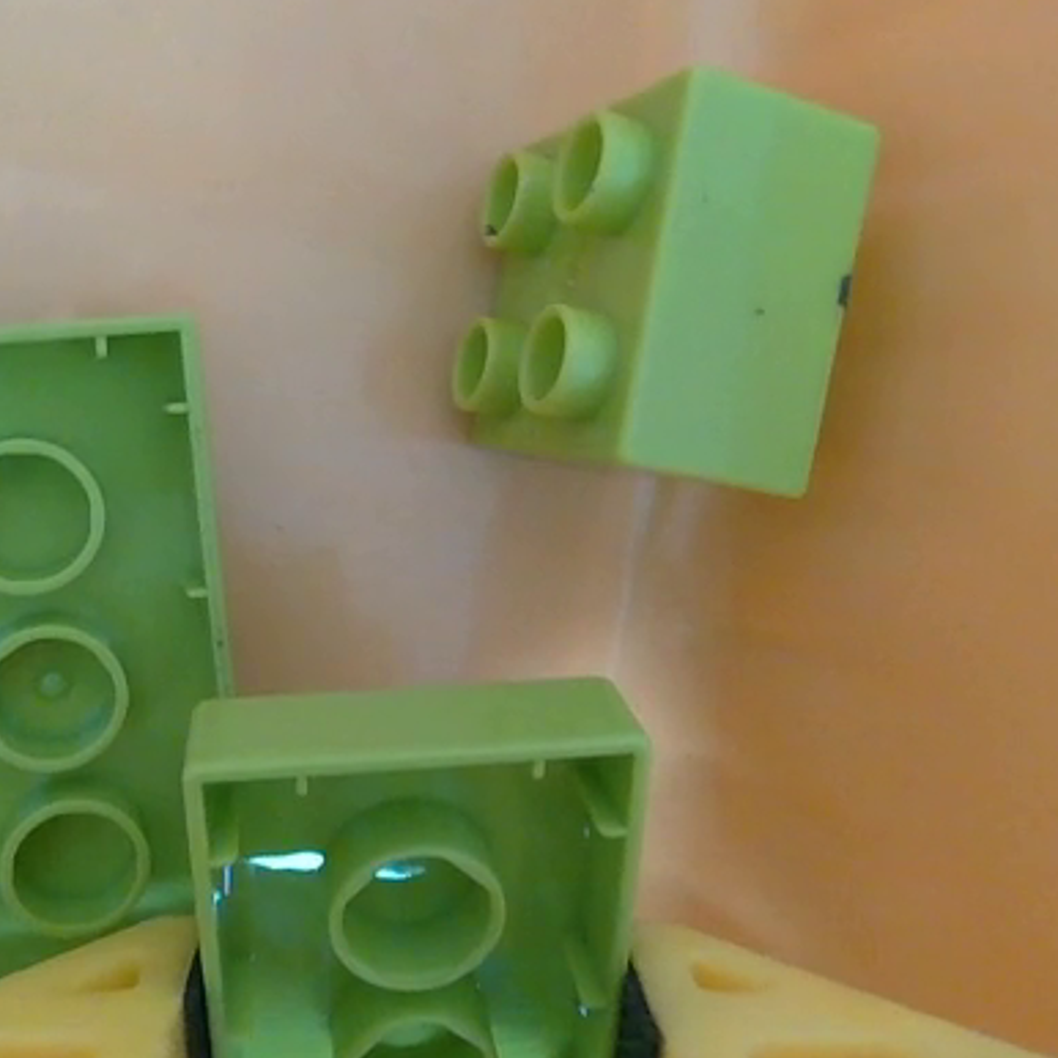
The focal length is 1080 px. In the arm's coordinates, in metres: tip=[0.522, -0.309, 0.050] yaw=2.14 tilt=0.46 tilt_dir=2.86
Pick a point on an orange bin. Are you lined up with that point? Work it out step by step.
Orange bin: pixel (1018, 744)
Spot straight below the gripper: (414, 977)
Offset right in the picture ≈ 0.045 m
Offset up in the picture ≈ 0.021 m
Picture right, in the arm's axes = (cos(yaw), sin(yaw)) = (cos(2.14), sin(2.14)) = (-0.539, 0.842)
Picture up, in the arm's axes = (-sin(yaw), cos(yaw)) = (-0.842, -0.539)
Move = offset right × picture right + offset up × picture up = 0.045 × (-0.539, 0.842) + 0.021 × (-0.842, -0.539) = (-0.042, 0.027) m
Goal = tip + move = (0.522, -0.309) + (-0.042, 0.027) = (0.480, -0.282) m
Distance to move = √((-0.042)² + 0.027²) = 0.050 m
Lined up (within 0.02 m)? 0.050 ≥ 0.02, so no
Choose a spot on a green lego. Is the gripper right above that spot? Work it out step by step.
Green lego: pixel (415, 798)
Spot straight below the gripper: (414, 977)
Offset right in the picture ≈ -0.004 m
Offset up in the picture ≈ 0.020 m
Picture right, in the arm's axes = (cos(yaw), sin(yaw)) = (cos(2.14), sin(2.14)) = (-0.539, 0.842)
Picture up, in the arm's axes = (-sin(yaw), cos(yaw)) = (-0.842, -0.539)
Move = offset right × picture right + offset up × picture up = -0.004 × (-0.539, 0.842) + 0.020 × (-0.842, -0.539) = (-0.015, -0.014) m
Goal = tip + move = (0.522, -0.309) + (-0.015, -0.014) = (0.507, -0.323) m
Distance to move = √((-0.015)² + (-0.014)²) = 0.021 m
Lined up (within 0.02 m)? 0.021 ≥ 0.02, so no
